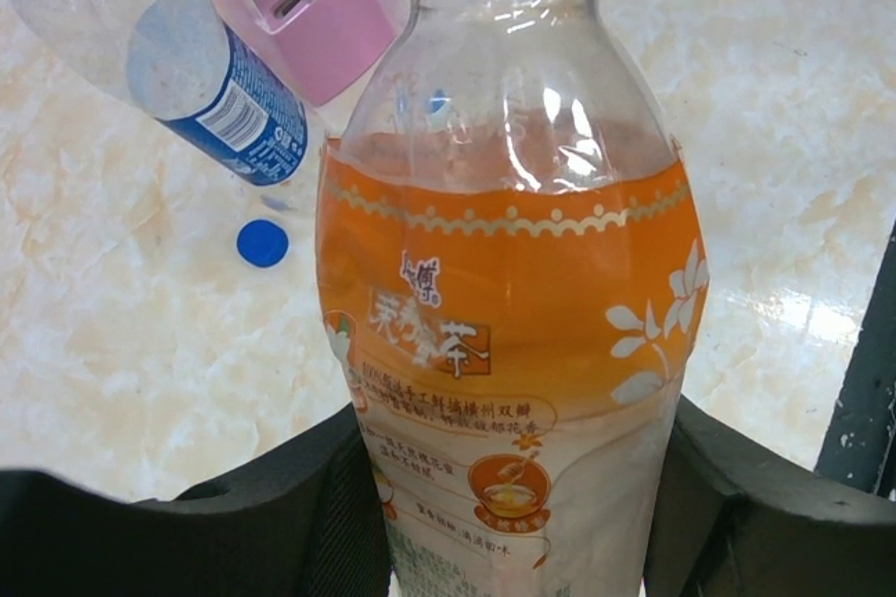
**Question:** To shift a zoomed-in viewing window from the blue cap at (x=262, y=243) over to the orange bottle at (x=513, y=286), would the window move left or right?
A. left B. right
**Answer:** B

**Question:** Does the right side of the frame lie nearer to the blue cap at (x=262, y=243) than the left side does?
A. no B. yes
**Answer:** A

